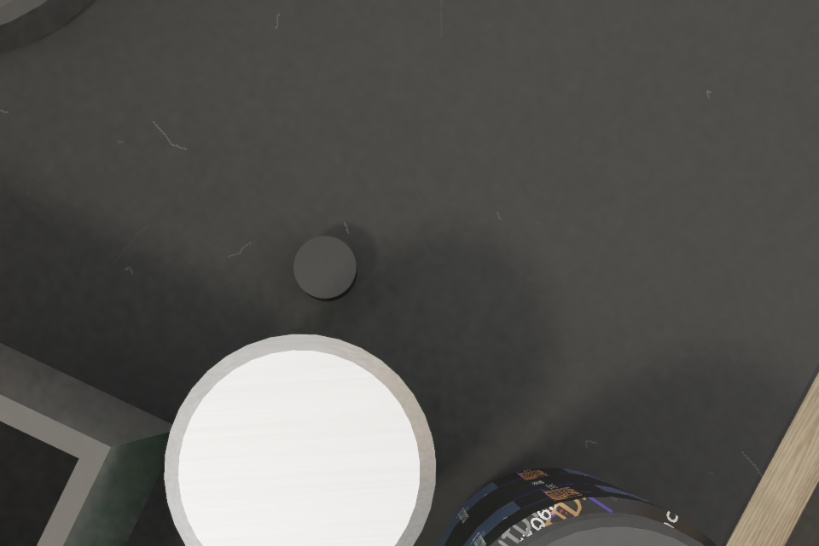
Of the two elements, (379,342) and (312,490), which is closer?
(312,490)

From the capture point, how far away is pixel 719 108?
0.470m

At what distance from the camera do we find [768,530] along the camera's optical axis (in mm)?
1316

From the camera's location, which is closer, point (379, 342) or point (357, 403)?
point (357, 403)

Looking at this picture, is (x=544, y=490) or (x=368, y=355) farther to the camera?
(x=544, y=490)

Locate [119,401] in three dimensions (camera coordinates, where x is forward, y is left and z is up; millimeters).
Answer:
(452, 93, -41)

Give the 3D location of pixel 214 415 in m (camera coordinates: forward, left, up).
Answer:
(0.338, 0.047, -0.034)

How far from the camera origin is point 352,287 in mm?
463

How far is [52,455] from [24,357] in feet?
0.110

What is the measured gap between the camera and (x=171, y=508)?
0.339 metres

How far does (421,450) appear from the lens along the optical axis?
13.36 inches

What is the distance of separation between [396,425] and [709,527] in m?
0.165

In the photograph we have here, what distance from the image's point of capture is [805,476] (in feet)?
4.333

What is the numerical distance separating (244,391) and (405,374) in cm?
12.9

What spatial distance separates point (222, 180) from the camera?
46.5 cm

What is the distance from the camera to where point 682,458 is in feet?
1.513

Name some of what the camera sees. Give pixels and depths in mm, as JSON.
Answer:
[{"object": "can", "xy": [300, 450], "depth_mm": 338}]

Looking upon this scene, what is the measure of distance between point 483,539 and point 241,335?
135 millimetres
